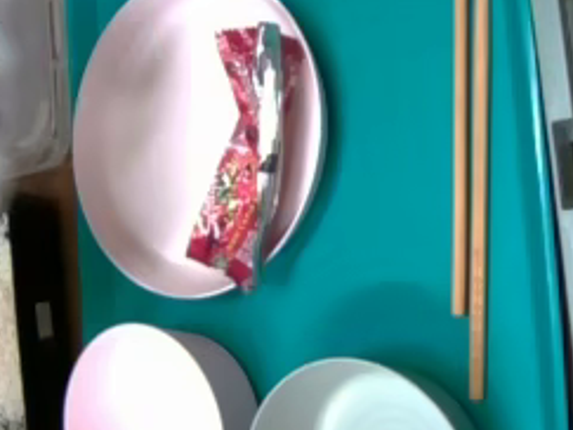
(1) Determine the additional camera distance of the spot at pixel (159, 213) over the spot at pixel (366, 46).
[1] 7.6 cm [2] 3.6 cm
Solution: 1
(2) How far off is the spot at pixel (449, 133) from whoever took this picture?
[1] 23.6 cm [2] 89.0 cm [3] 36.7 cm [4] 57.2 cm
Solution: 3
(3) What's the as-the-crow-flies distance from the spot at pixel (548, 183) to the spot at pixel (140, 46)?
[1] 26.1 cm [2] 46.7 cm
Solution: 1
